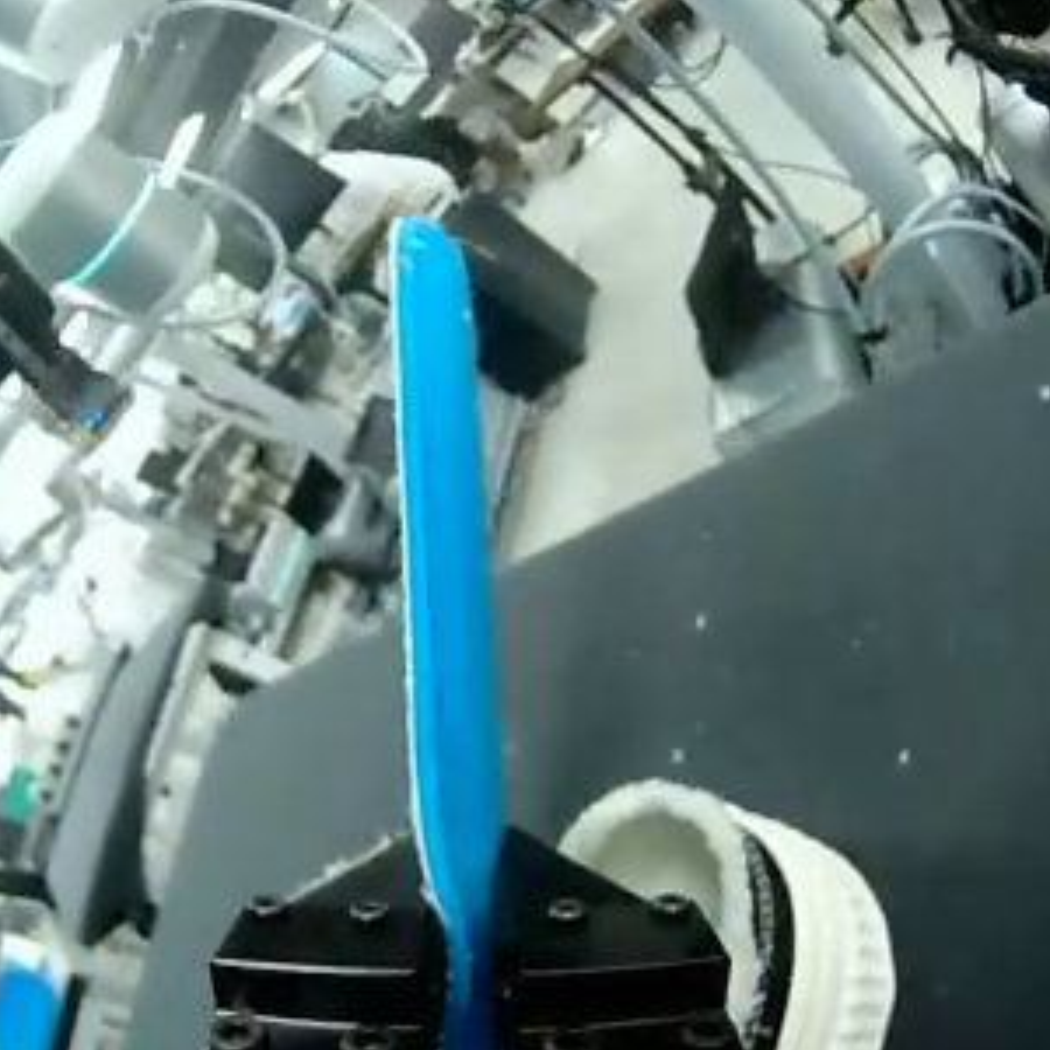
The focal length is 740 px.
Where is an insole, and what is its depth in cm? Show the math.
Location: (446, 554)
Endpoints: (409, 779), (500, 776)
Span in the image = sqrt((500 - 409)^2 + (779 - 776)^2) = 91 px
Physical span ≈ 1.1 cm
Distance = focal length * physical span / span in the image = 740 * 1.1 / 91 = 8.9 cm
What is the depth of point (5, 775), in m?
3.71
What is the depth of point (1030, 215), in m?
0.62
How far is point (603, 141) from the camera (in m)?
2.95
